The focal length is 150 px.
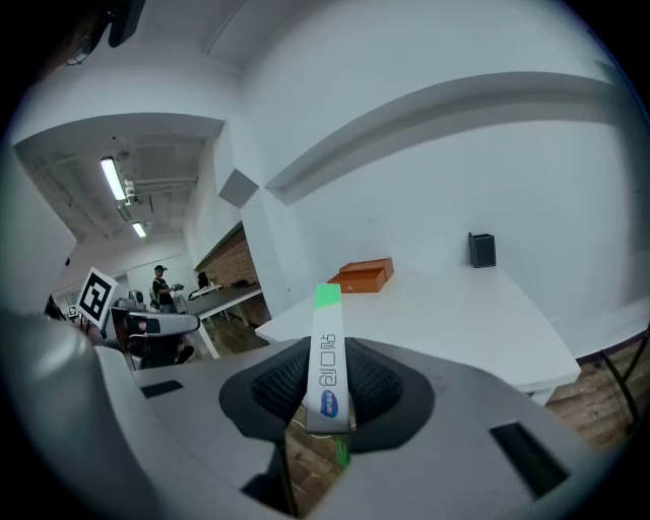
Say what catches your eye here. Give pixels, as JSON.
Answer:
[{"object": "orange box", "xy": [361, 276]}]

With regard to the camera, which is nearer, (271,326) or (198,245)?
(271,326)

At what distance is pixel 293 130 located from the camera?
755mm

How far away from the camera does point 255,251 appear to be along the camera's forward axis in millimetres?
1246

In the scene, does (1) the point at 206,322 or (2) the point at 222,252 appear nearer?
(2) the point at 222,252

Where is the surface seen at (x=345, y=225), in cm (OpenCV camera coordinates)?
(11.7, -19.9, 89.7)

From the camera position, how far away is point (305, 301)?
2.379ft

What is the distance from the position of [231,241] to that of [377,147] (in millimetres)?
2220

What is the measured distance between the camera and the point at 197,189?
234.7 centimetres

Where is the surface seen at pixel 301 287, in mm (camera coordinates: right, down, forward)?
(-191, 219, 1154)

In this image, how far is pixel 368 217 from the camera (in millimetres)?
805

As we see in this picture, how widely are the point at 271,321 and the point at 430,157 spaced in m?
1.000

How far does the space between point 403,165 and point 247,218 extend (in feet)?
3.947

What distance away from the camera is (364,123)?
0.579 meters

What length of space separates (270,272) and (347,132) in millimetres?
1063

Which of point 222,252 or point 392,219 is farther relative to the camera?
point 222,252

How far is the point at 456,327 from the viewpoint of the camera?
27.2 cm

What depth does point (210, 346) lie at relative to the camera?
1.094 meters
